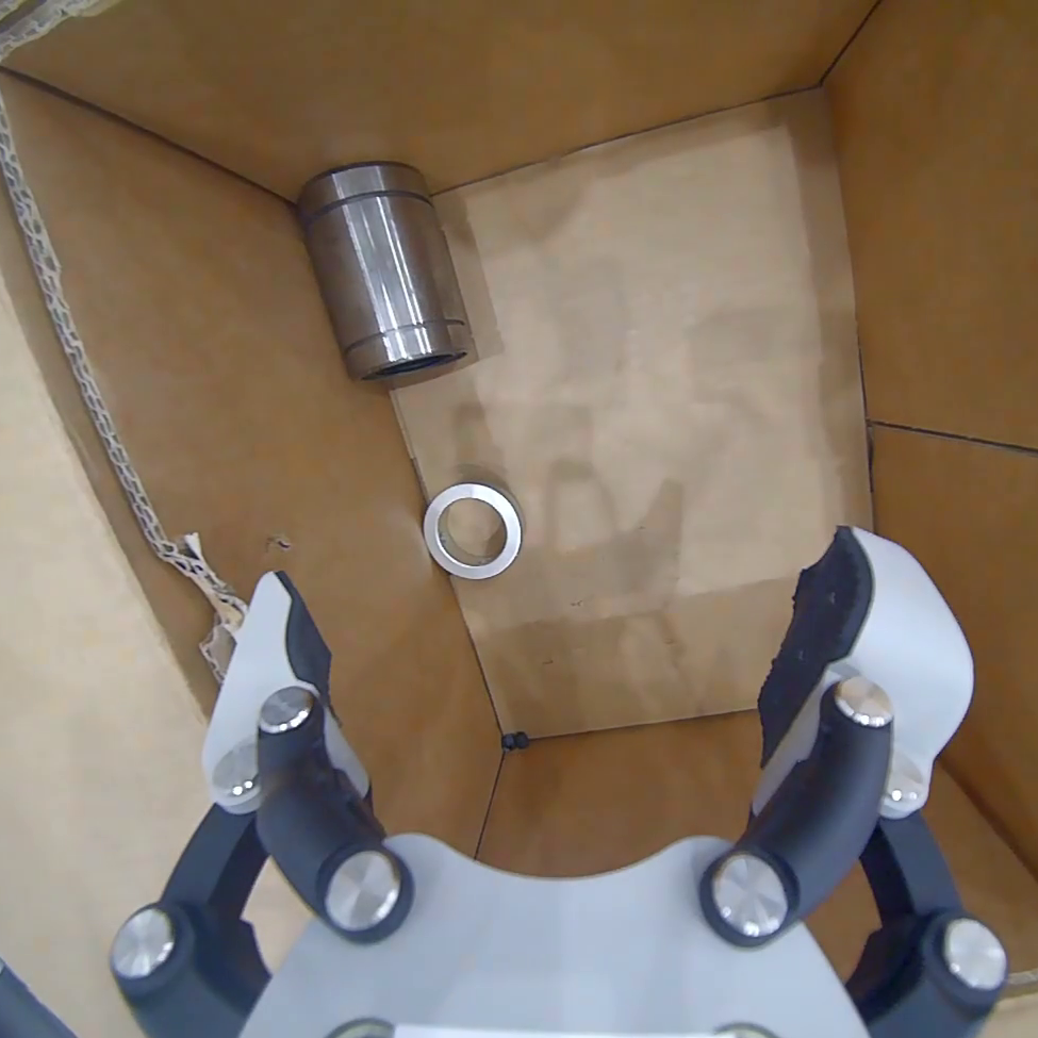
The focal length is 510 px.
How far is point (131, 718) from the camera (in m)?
0.119
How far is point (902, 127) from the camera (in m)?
0.146
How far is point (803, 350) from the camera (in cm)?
21.7
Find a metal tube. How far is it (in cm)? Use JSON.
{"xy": [384, 270], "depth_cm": 18.3}
